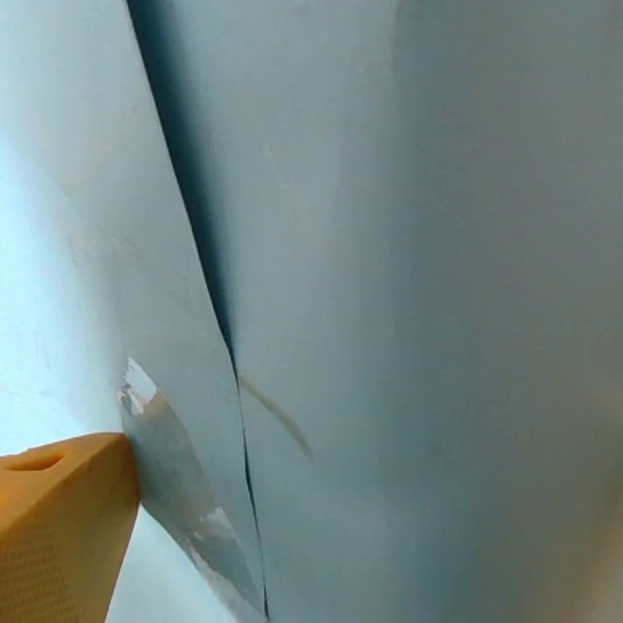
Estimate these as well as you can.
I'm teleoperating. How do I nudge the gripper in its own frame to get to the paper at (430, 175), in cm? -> Go 0.4 cm right, 4.6 cm up and 0.0 cm back.
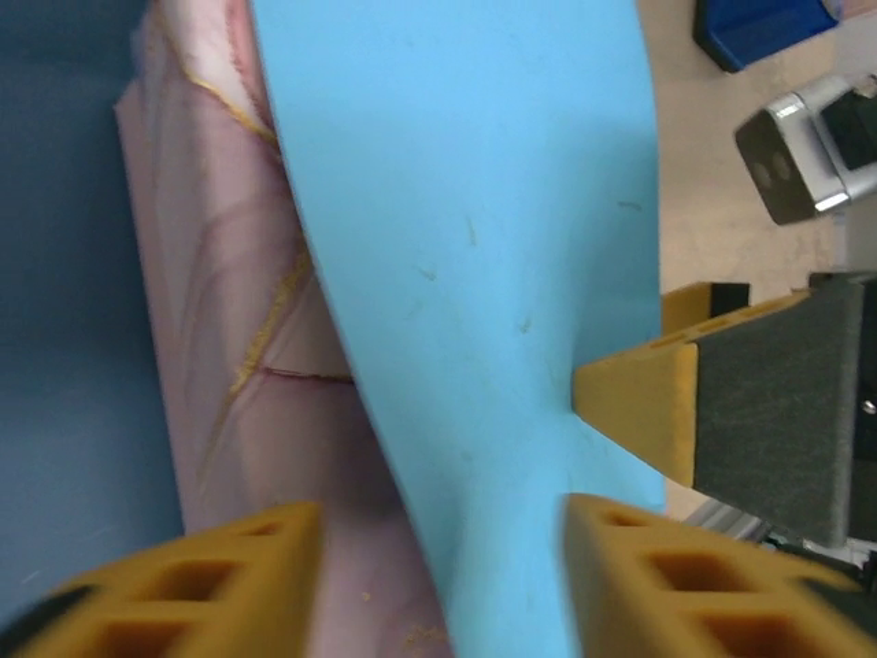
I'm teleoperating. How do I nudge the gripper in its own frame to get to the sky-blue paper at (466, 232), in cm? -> Go 0.7 cm right, 3.6 cm up and 5.5 cm forward.
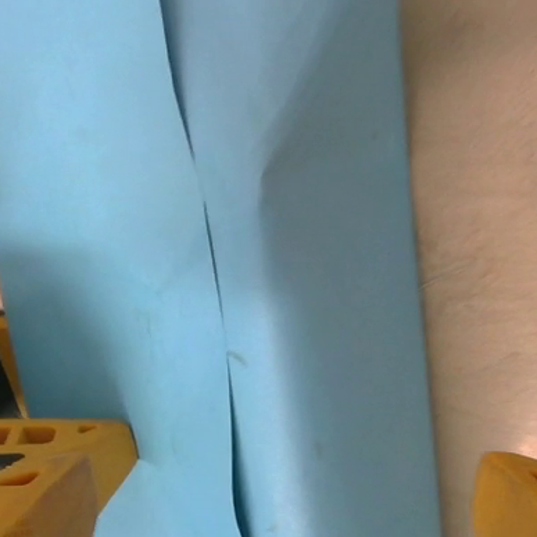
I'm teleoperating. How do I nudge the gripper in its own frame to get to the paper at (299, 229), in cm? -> Go 0.3 cm right, 2.6 cm up and 5.1 cm forward.
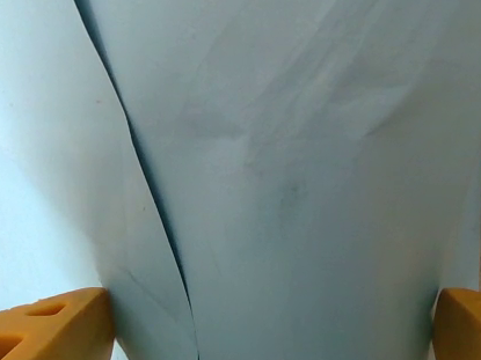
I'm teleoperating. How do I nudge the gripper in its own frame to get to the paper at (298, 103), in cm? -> Go 0.4 cm right, 4.3 cm up and 0.6 cm forward.
